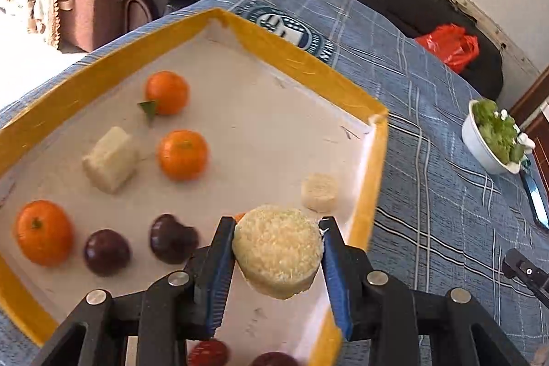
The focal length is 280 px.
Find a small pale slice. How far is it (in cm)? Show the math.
Pixel: (319, 192)
Edges: (319, 173), (319, 213)
Span in pixels = 213 − 173 = 40 px
Actual span ≈ 3.1 cm
Distance = focal length × actual span ÷ span in pixels = 280 × 3.1 ÷ 40 = 21.7 cm
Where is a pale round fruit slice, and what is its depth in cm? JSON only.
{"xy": [278, 251], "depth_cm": 9.5}
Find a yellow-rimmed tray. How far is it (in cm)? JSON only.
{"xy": [375, 173], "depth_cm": 21.9}
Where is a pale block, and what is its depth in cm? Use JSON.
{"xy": [111, 159], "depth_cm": 14.9}
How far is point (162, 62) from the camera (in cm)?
24.5
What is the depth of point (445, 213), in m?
0.287
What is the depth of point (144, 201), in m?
0.168
